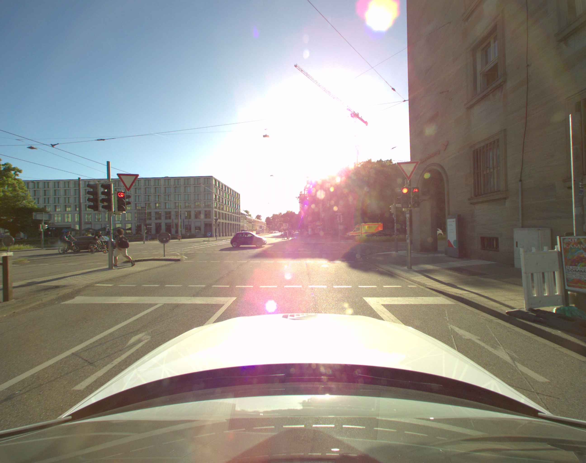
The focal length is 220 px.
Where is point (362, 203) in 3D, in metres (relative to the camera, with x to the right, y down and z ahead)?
(12.57, -5.13, 42.24)

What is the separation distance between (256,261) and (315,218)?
3507 centimetres

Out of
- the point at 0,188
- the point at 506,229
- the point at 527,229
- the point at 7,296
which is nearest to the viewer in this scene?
the point at 7,296

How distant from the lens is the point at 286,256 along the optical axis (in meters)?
13.5

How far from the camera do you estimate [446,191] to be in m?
11.0

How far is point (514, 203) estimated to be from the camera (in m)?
7.57

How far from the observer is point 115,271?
28.3 feet

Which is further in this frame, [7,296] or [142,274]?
[142,274]

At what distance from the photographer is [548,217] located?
655 centimetres

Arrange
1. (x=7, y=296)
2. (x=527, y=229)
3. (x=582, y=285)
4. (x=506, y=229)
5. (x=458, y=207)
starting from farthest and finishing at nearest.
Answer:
(x=458, y=207)
(x=506, y=229)
(x=527, y=229)
(x=7, y=296)
(x=582, y=285)

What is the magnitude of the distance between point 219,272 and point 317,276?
3.77m

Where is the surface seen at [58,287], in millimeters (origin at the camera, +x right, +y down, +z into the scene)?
(-6621, 1579, 6095)

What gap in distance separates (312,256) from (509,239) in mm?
8751

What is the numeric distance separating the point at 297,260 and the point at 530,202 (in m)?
9.20

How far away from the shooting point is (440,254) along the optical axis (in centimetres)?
1114

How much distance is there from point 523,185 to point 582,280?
5318 mm

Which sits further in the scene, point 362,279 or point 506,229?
point 506,229

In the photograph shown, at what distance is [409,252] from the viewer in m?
13.7

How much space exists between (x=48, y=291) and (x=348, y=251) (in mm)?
14587

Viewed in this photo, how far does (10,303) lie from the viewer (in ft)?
15.0

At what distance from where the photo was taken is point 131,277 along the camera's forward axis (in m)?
7.46

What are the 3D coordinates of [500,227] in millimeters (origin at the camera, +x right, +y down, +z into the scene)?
(7550, -96, 8128)

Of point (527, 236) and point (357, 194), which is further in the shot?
point (357, 194)
